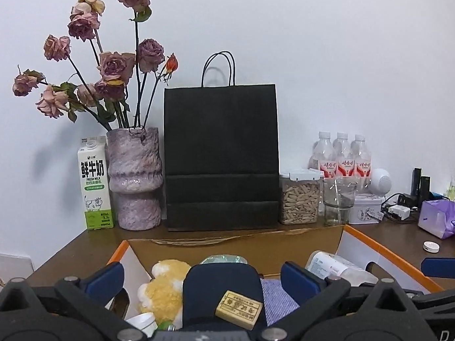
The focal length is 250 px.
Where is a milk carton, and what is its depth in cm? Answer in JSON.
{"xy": [92, 154], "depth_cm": 55.1}
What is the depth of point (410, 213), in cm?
53.5
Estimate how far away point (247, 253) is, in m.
0.33
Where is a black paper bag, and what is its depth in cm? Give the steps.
Pixel: (220, 133)
Edges: (164, 142), (277, 138)
Apparent span = √((277 - 164)² + (142 - 138)²) = 113 px
Real span ≈ 24.8 cm
Distance from the camera = focal length × real span / apparent span = 250 × 24.8 / 113 = 54.9 cm
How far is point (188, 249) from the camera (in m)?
0.33
